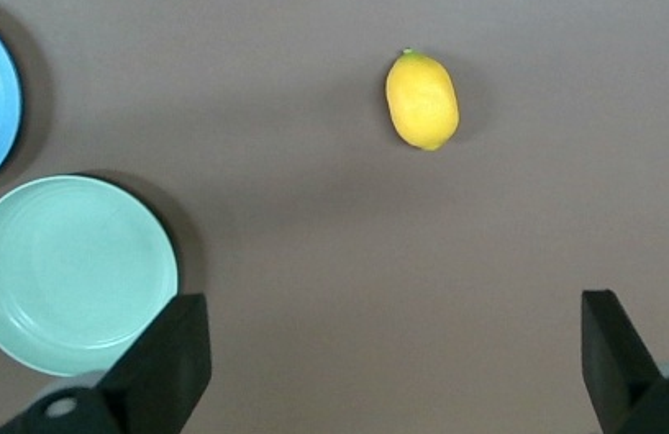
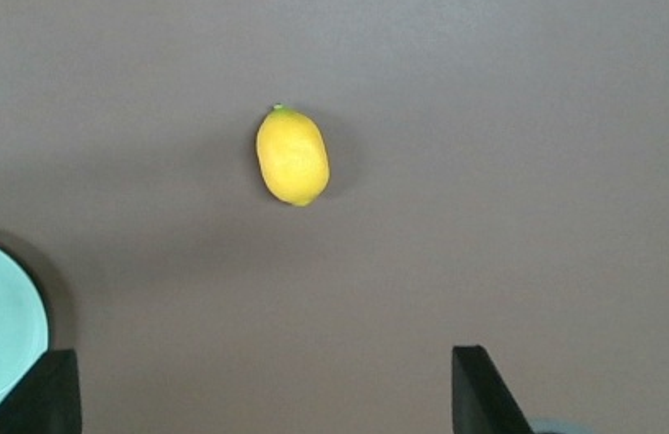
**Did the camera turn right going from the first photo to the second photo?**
yes

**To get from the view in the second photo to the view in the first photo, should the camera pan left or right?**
left

